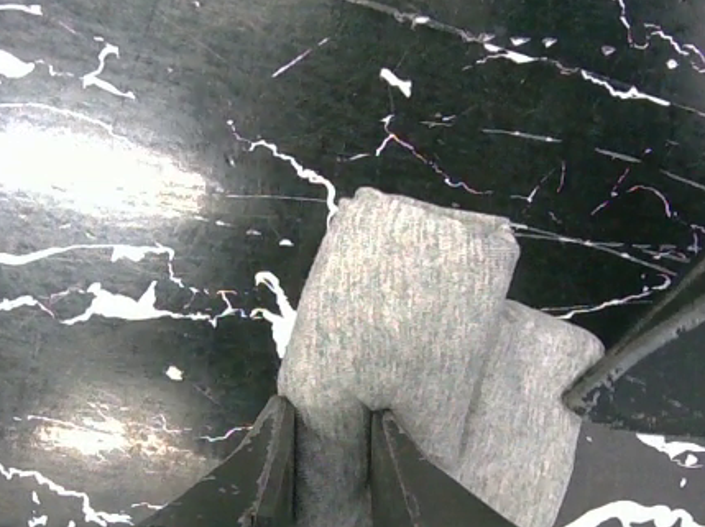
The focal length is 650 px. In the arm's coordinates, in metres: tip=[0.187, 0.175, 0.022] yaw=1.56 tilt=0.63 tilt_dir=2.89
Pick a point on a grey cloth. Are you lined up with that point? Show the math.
Grey cloth: at (408, 327)
Going straight down, the gripper lands at: (335, 422)
Error right in the picture ~ 0.014 m
Error up in the picture ~ 0.024 m
Picture right, in the arm's axes = (cos(yaw), sin(yaw)) = (cos(1.56), sin(1.56)) = (0.011, 1.000)
Picture up, in the arm's axes = (-sin(yaw), cos(yaw)) = (-1.000, 0.011)
Move = error right * picture right + error up * picture up = 0.014 * (0.011, 1.000) + 0.024 * (-1.000, 0.011) = (-0.024, 0.014) m
Goal = tip + move = (0.187, 0.175) + (-0.024, 0.014) = (0.163, 0.189) m
Distance to move = sqrt((-0.024)**2 + 0.014**2) = 0.028 m
Lined up (within 0.02 m)? 0.028 >= 0.02, so no
